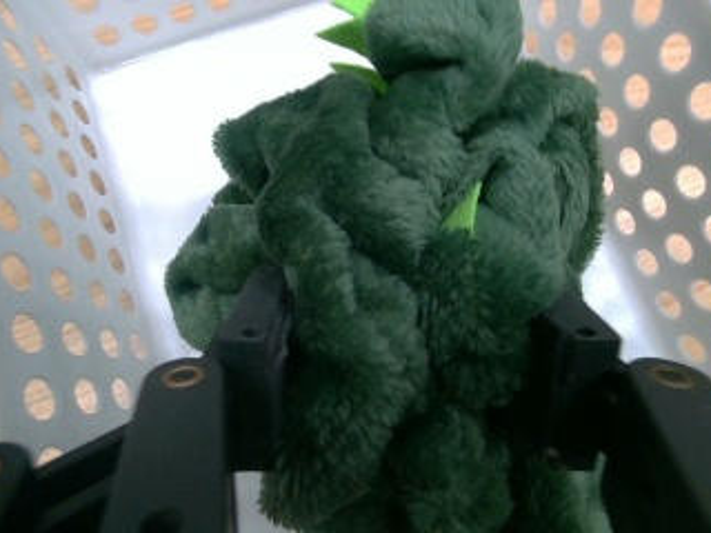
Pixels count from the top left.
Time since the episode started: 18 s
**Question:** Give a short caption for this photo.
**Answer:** Gripper holding green plush over a white basket

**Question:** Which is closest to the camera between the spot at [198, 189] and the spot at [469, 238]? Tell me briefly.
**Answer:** The spot at [469, 238] is closer.

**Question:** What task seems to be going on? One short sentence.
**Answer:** A gripper is picking up or putting down a fuzzy green item in a basket.

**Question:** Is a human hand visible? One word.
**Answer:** No

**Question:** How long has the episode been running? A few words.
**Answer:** 18 seconds

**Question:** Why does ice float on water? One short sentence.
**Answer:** Ice floats because it is less dense than liquid water.

